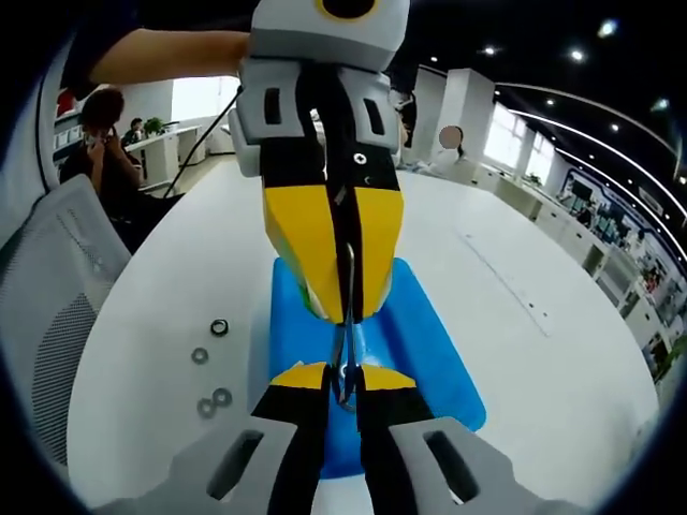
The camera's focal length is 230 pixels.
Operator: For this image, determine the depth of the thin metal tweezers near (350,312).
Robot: 8.1 cm
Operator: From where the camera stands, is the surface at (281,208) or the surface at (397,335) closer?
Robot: the surface at (281,208)
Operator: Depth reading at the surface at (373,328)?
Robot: 20.8 cm
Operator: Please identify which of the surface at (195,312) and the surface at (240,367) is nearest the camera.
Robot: the surface at (240,367)
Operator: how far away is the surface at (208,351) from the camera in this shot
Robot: 15.8 cm
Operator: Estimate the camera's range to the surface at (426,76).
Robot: 304.3 cm
